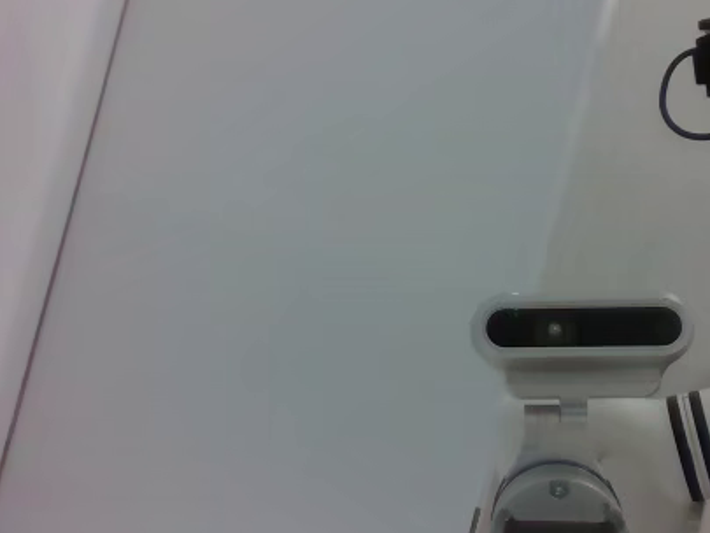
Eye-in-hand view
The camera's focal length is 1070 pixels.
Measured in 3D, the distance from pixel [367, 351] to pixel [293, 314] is 6.9 centimetres.
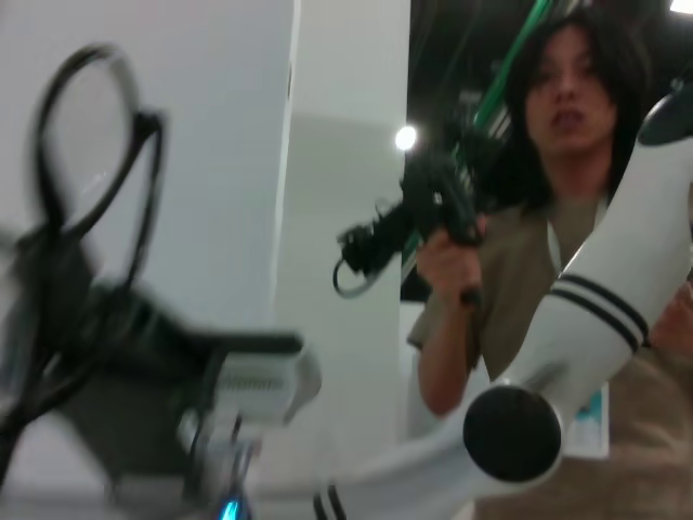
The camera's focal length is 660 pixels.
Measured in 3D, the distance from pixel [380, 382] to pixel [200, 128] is 105.9 centimetres.
